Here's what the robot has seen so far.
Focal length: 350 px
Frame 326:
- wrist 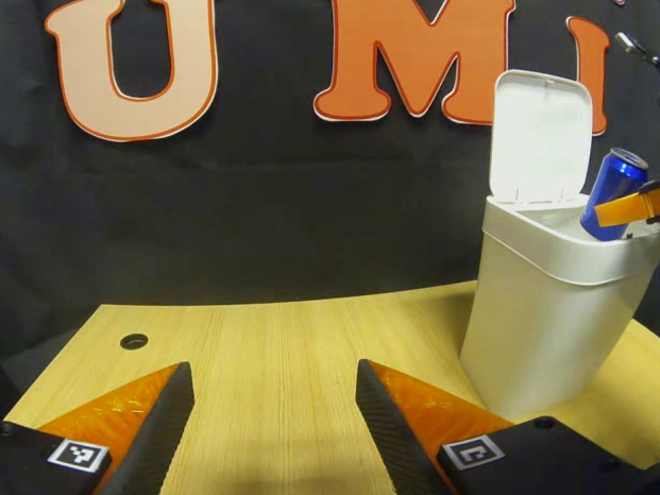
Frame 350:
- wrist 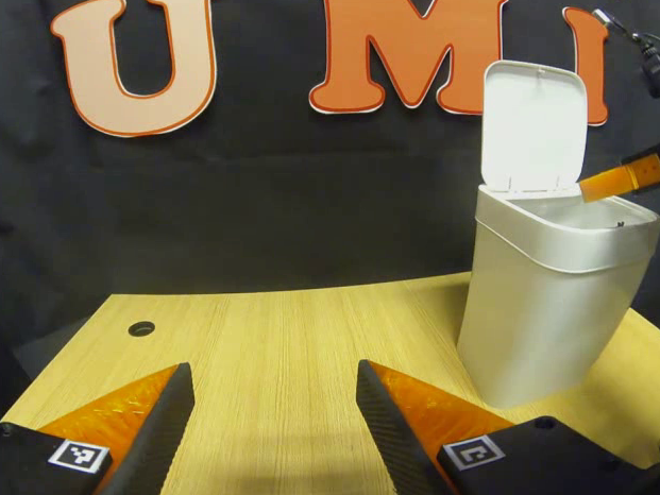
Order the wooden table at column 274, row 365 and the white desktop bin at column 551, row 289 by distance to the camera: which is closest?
the white desktop bin

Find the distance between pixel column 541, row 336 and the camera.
30.2 centimetres

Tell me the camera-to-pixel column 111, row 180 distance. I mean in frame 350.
47.2 centimetres

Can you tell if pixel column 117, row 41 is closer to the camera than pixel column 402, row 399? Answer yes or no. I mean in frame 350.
no

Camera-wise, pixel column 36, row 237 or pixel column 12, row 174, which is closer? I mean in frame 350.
pixel column 12, row 174

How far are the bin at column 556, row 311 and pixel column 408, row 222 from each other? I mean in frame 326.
33.6 centimetres

